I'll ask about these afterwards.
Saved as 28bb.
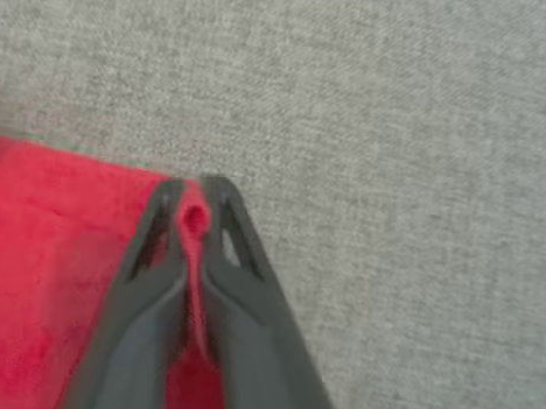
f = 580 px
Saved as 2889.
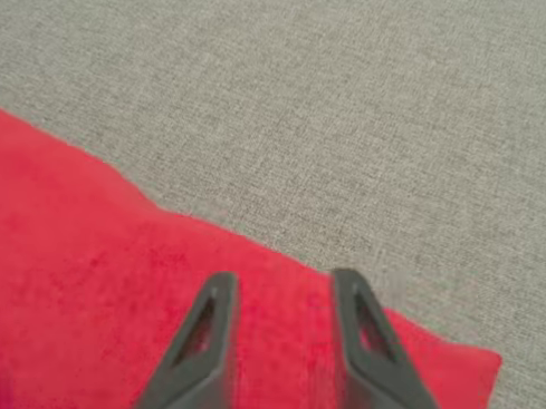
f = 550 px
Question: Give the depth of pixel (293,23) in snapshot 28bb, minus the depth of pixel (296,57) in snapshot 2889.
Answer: -4.8 inches

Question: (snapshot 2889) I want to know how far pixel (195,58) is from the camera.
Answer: 9.4 inches

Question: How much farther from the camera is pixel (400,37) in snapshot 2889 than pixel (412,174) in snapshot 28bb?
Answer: 5.2 inches

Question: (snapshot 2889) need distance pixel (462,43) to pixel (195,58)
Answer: 4.8 inches

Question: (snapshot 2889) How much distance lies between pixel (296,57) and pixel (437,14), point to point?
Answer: 3.1 inches

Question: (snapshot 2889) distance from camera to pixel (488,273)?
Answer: 7.4 inches

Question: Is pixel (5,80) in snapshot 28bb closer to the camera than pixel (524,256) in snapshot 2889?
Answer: yes

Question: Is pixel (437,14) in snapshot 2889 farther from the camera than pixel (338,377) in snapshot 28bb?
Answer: yes

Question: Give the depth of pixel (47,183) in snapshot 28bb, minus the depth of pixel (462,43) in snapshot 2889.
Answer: -6.3 inches

